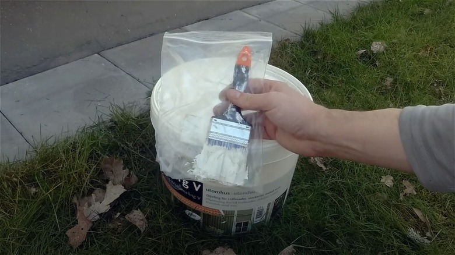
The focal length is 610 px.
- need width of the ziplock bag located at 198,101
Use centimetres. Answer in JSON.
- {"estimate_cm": 17.2}
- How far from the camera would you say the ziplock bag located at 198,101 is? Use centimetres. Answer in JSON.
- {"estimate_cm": 100.7}
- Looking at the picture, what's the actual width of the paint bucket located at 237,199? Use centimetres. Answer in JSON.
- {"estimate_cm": 29.3}
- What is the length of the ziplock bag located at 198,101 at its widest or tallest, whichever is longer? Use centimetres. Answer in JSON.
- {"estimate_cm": 24.9}
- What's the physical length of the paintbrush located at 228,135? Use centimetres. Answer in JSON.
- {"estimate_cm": 21.4}
